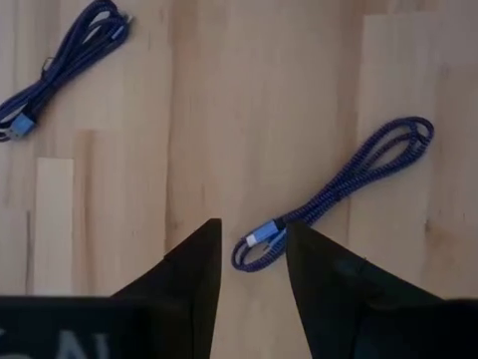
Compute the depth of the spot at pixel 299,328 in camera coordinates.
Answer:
roughly 0.236m
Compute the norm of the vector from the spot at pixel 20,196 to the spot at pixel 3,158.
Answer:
roughly 0.041m
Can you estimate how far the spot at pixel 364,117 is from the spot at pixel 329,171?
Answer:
roughly 0.043m
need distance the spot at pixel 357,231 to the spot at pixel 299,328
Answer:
roughly 0.084m
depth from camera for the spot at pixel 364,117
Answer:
roughly 0.223m
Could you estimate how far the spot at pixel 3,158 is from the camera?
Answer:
roughly 0.298m
